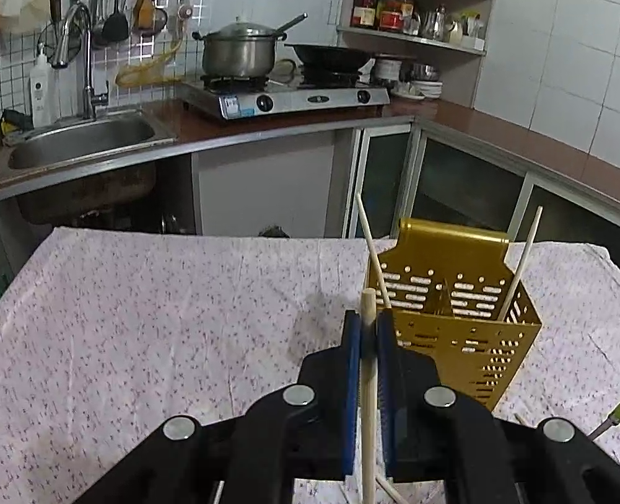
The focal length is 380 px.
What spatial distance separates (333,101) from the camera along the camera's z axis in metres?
1.233

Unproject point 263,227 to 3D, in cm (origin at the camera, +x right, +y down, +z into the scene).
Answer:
(-16.1, -8.2, 131.4)

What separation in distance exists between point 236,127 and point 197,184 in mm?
199

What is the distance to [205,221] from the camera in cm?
111.9

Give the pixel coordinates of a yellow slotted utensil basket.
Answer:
[456,313]

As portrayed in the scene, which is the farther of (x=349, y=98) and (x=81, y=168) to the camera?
(x=349, y=98)

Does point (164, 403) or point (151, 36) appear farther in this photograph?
point (151, 36)

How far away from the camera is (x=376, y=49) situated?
177.3 centimetres

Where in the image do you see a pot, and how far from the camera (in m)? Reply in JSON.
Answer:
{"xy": [238, 51], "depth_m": 1.051}

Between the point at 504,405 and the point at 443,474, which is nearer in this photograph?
the point at 443,474

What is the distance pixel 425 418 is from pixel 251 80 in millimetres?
1278

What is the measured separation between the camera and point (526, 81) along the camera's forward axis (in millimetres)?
1479

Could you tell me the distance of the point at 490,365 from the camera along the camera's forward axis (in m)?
0.299

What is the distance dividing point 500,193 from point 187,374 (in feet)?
4.129

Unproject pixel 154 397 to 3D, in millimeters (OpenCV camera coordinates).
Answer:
(-154, 140, 332)

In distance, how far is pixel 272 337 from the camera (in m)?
0.413

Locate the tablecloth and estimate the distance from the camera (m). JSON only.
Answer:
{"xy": [120, 328], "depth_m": 0.399}

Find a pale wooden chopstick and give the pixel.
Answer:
(368, 446)

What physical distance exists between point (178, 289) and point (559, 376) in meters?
0.482

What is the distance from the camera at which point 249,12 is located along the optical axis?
1358 mm

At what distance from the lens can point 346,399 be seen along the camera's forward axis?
8.3cm

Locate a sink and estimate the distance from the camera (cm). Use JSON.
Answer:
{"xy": [78, 139], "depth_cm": 96.3}
